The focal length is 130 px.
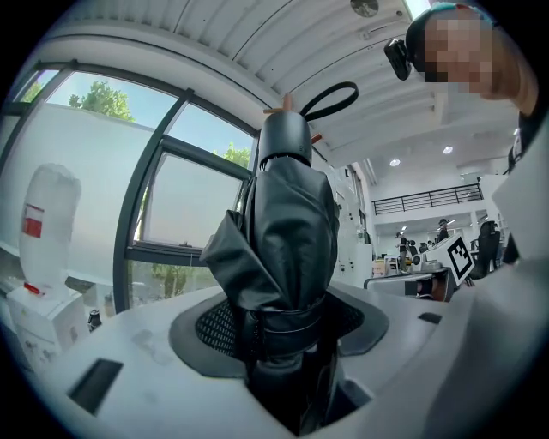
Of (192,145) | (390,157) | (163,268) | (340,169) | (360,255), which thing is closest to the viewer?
(163,268)

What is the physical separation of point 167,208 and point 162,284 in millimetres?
583

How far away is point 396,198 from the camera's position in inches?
199.22

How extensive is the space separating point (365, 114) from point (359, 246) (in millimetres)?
1740

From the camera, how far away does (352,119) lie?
1.399 metres

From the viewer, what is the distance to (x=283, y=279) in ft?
0.231

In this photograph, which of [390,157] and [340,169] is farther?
[390,157]

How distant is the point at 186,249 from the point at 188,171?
0.662 meters

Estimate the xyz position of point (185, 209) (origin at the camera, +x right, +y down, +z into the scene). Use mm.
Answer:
(-749, -78, 945)

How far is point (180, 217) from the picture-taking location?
916mm

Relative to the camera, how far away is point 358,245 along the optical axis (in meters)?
1.253

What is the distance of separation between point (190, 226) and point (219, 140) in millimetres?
914

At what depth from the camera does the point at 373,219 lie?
5.718m

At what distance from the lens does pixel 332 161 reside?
2126 millimetres

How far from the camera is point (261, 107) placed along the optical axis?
112.6cm

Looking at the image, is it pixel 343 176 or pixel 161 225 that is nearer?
pixel 161 225

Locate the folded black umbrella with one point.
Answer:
[287,214]

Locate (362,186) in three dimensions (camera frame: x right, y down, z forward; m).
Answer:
(4.472, -1.694, 5.914)
